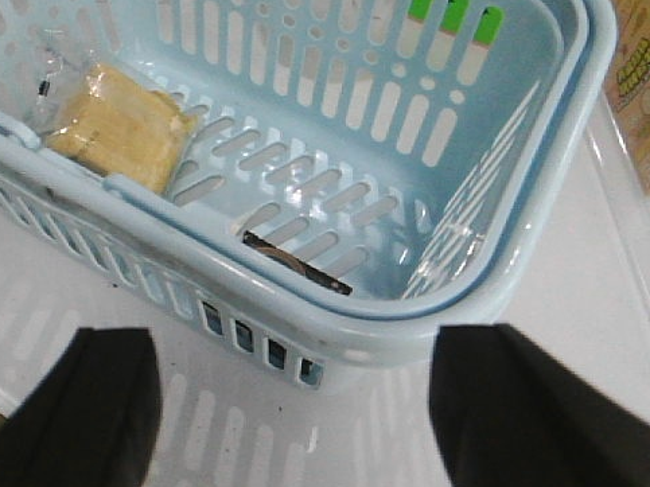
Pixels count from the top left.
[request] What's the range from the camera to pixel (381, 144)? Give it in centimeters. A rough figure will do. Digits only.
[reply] 45
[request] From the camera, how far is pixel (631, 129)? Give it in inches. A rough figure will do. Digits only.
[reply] 19
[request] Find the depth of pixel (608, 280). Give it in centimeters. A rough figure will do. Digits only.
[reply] 45
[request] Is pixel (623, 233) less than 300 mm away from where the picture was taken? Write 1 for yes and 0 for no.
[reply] 0
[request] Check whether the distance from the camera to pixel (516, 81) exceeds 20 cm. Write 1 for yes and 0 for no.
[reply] 1
